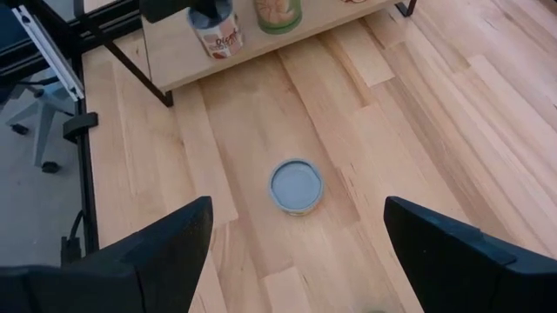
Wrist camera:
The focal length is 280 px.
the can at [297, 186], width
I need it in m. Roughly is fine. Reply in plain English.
The real width of the can at [297, 186] is roughly 0.06 m.
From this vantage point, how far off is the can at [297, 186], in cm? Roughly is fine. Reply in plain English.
The z-distance from the camera to the can at [297, 186] is 33 cm.
